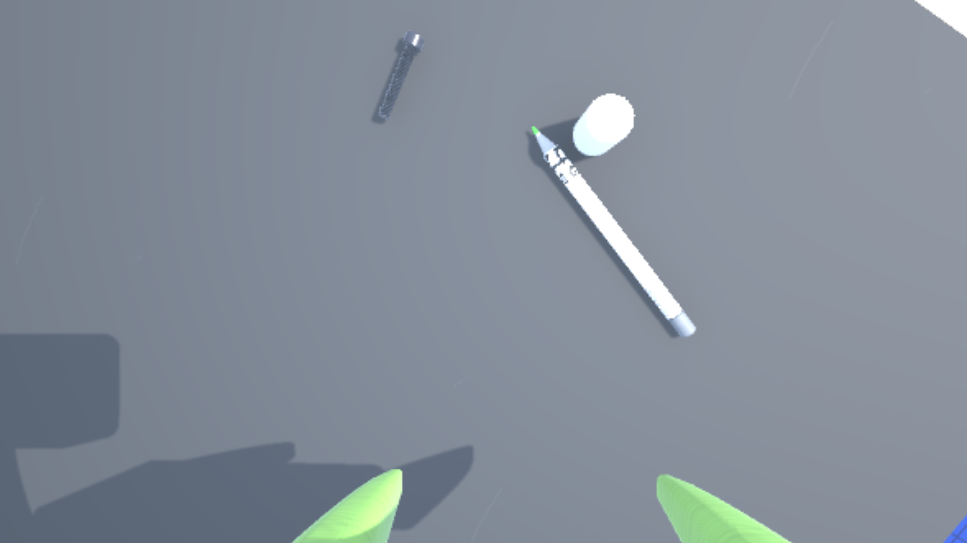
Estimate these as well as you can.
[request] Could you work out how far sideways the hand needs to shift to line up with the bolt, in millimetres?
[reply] Something like 54 mm to the left.
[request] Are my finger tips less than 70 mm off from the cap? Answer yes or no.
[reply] No.
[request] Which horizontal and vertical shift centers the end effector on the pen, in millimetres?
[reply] Approximately 47 mm to the right and 78 mm up.
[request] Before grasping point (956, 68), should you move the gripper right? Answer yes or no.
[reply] Yes.
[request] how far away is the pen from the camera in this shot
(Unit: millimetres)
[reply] 233 mm.
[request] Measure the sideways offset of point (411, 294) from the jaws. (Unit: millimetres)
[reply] Maybe 52 mm to the left.
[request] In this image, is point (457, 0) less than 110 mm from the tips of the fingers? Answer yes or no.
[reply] No.
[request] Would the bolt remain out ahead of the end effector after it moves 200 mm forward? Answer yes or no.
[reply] No.
